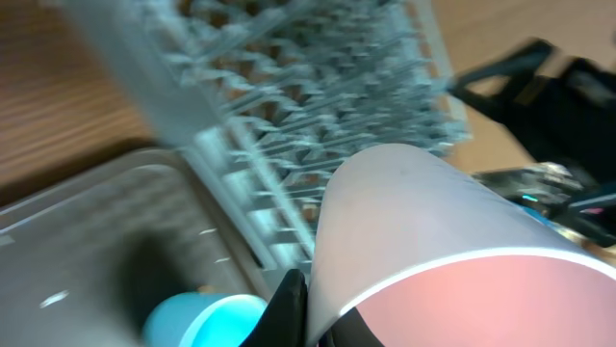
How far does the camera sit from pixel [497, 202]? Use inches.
It's roughly 2.7in from the lens.

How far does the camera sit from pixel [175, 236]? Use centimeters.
Pixel [175, 236] sits about 27.9cm away.

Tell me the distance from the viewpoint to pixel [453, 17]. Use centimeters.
Its depth is about 72.9cm.

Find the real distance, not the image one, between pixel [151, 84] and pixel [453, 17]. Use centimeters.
That's roughly 73.4cm.

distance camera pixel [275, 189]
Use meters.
0.245m, roughly.

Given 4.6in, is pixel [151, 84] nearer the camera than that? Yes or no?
no

